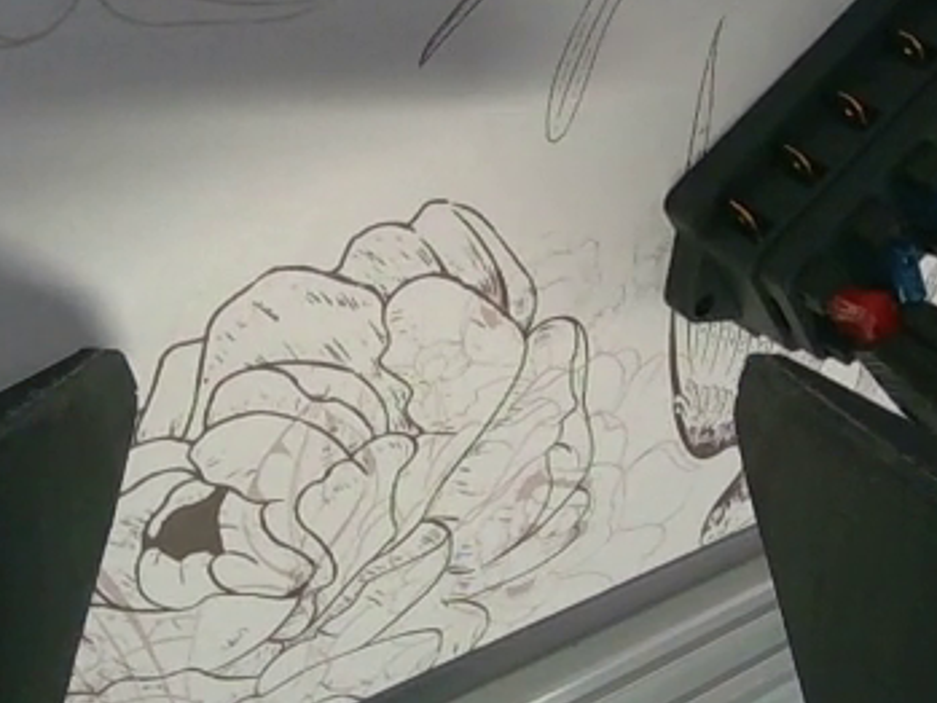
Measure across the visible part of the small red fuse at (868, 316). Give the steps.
Real span: about 1.3 cm
Edge pixels: (828, 316), (898, 316)
Apparent span = 898 - 828 = 70 px
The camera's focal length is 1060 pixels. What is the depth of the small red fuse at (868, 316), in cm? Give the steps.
Distance from the camera = focal length * real span / apparent span = 1060 * 1.3 / 70 = 19.7 cm
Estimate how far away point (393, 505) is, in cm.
21.1
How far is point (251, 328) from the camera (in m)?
0.168
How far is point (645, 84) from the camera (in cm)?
19.0
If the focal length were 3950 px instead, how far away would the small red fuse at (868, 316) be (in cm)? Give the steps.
Distance from the camera = focal length * real span / apparent span = 3950 * 1.3 / 70 = 73.4 cm
